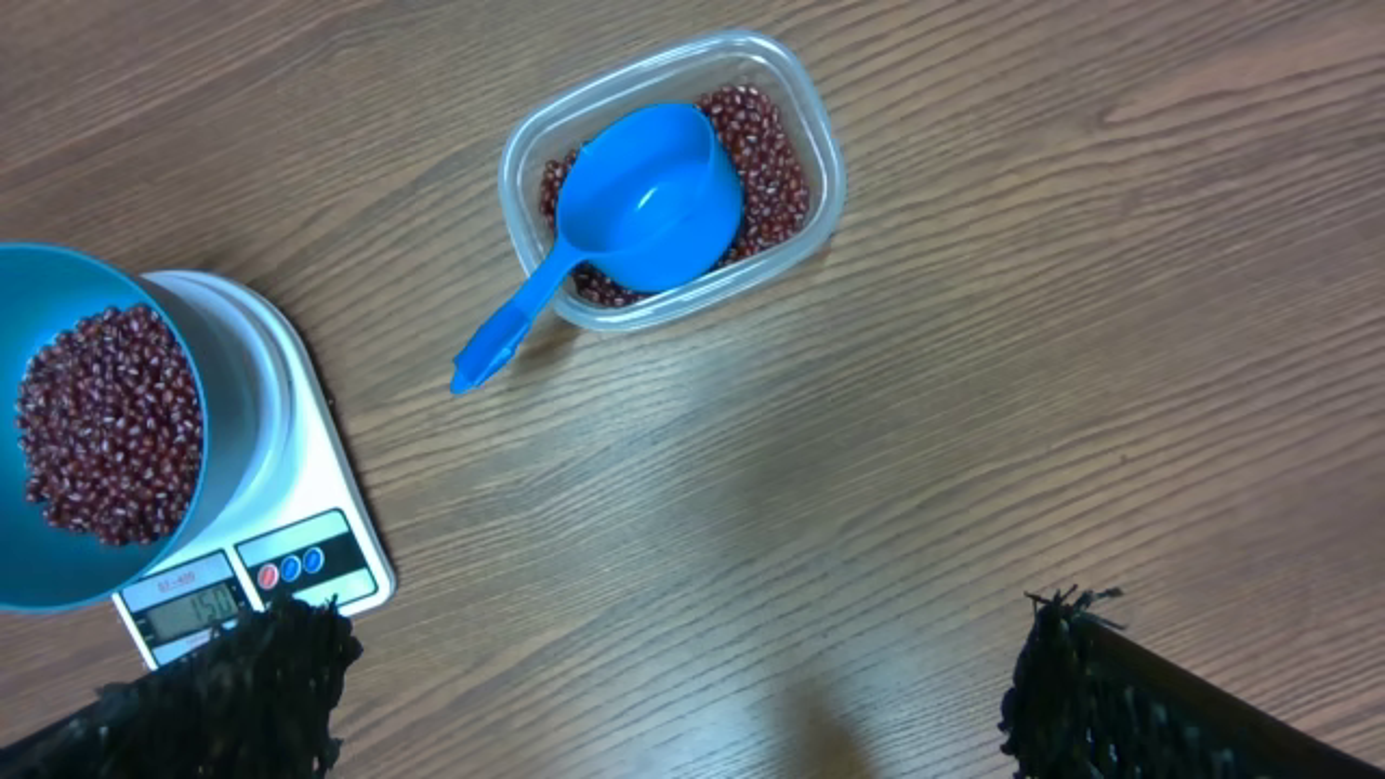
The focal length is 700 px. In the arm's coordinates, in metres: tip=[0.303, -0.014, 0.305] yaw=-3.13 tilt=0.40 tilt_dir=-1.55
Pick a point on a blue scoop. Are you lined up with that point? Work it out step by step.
Blue scoop: pixel (652, 187)
Spot straight below the gripper: (692, 428)
Gap right in the image ≈ -0.021 m
Gap up in the image ≈ 0.123 m
Image right, in the arm's axes = (cos(yaw), sin(yaw)) = (cos(-3.13), sin(-3.13)) = (-1.000, -0.012)
Image up, in the arm's axes = (-sin(yaw), cos(yaw)) = (0.012, -1.000)
Move = gap right × image right + gap up × image up = -0.021 × (-1.000, -0.012) + 0.123 × (0.012, -1.000) = (0.022, -0.123) m
New position = tip + move = (0.303, -0.014) + (0.022, -0.123) = (0.325, -0.137) m
Distance to move = √(0.022² + (-0.123)²) = 0.125 m
Lined up (within 0.02 m)? 0.125 ≥ 0.02, so no
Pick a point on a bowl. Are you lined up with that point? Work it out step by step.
Bowl: pixel (739, 55)
Spot straight below the gripper: (692, 428)
Gap right in the image ≈ 0.022 m
Gap up in the image ≈ 0.188 m
Image right, in the arm's axes = (cos(yaw), sin(yaw)) = (cos(-3.13), sin(-3.13)) = (-1.000, -0.012)
Image up, in the arm's axes = (-sin(yaw), cos(yaw)) = (0.012, -1.000)
Move = gap right × image right + gap up × image up = 0.022 × (-1.000, -0.012) + 0.188 × (0.012, -1.000) = (-0.020, -0.188) m
New position = tip + move = (0.303, -0.014) + (-0.020, -0.188) = (0.283, -0.202) m
Distance to move = √((-0.020)² + (-0.188)²) = 0.189 m
Lined up (within 0.02 m)? 0.189 ≥ 0.02, so no
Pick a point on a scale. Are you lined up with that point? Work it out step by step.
Scale: pixel (291, 542)
Spot straight below the gripper: (692, 428)
Gap right in the image ≈ -0.230 m
Gap up in the image ≈ -0.064 m
Image right, in the arm's axes = (cos(yaw), sin(yaw)) = (cos(-3.13), sin(-3.13)) = (-1.000, -0.012)
Image up, in the arm's axes = (-sin(yaw), cos(yaw)) = (0.012, -1.000)
Move = gap right × image right + gap up × image up = -0.230 × (-1.000, -0.012) + (-0.064) × (0.012, -1.000) = (0.229, 0.067) m
New position = tip + move = (0.303, -0.014) + (0.229, 0.067) = (0.532, 0.053) m
Distance to move = √(0.229² + 0.067²) = 0.239 m
Lined up (within 0.02 m)? 0.239 ≥ 0.02, so no
